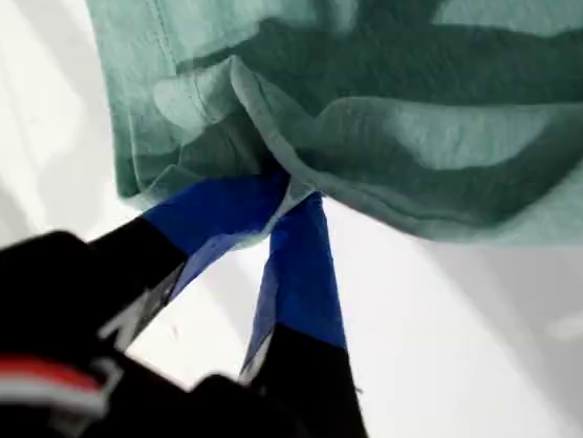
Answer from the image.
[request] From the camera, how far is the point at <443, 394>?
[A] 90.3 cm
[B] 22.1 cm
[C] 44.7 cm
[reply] B
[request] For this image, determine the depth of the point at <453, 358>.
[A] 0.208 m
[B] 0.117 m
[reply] A
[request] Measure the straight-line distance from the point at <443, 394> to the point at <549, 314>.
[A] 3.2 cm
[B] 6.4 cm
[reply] B
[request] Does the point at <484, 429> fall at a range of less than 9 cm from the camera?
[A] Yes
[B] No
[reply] B
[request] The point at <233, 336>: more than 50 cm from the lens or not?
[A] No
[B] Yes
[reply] A
